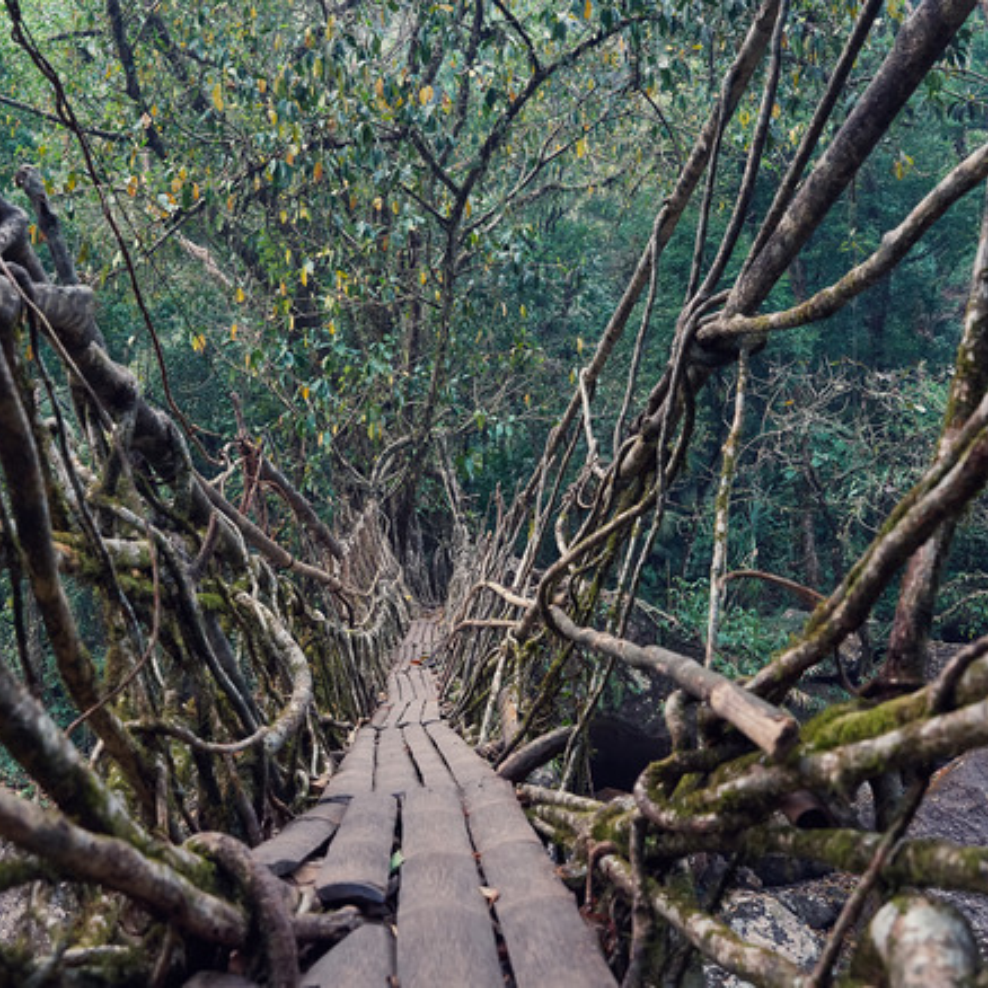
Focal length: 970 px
### distance camera the wooden plank at (359, 853)
Measure in feet.
7.7 feet

